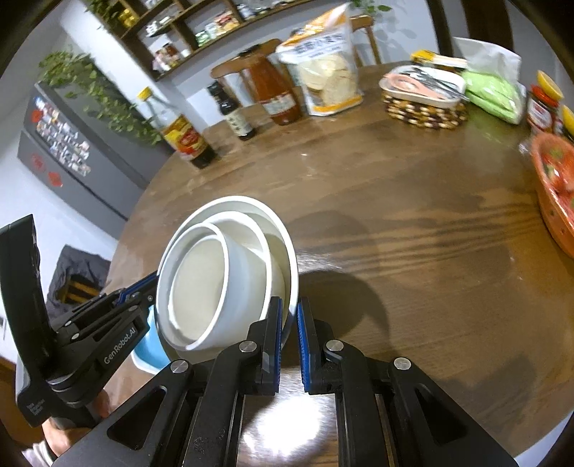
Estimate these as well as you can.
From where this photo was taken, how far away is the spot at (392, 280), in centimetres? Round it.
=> 19cm
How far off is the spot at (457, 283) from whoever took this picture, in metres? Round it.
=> 0.16m
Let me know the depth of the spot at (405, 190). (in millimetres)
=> 229mm
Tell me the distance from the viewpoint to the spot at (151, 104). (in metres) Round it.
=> 0.33m
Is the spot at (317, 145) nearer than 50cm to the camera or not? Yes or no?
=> yes
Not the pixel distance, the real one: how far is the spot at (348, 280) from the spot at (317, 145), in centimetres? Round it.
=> 24cm
